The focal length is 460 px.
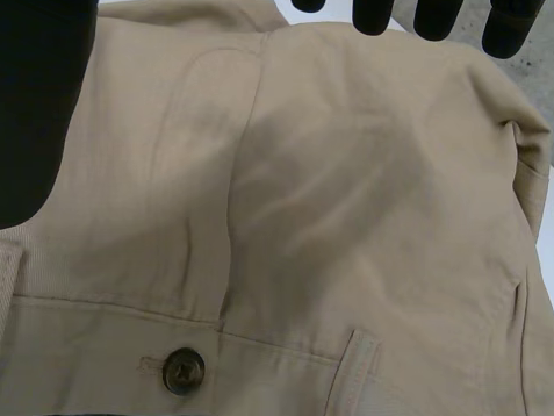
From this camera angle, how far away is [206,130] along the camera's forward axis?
23.8 cm

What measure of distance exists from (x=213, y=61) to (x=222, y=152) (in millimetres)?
59

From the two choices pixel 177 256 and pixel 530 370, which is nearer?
pixel 177 256

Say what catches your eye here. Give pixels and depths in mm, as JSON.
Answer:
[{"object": "waistband", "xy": [271, 386], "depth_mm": 202}]

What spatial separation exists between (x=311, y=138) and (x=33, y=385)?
6.98 inches

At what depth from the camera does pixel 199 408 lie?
7.36 inches

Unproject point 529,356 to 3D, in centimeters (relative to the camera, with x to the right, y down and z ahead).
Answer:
(14.9, 8.7, 26.7)

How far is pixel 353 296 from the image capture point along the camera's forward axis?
0.234 meters

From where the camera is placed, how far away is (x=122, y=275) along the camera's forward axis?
0.188 metres

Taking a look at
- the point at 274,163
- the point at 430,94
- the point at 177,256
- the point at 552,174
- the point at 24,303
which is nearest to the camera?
the point at 24,303

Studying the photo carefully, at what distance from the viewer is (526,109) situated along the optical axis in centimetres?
29.7

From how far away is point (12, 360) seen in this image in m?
0.152

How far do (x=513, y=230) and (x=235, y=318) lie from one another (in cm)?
20.2

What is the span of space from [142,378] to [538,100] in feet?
2.131

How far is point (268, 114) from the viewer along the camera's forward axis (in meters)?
0.258

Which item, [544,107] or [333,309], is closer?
[333,309]

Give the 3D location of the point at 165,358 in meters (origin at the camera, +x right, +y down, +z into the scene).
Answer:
(-0.045, 0.060, 0.186)

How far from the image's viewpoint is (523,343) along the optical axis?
0.269 m
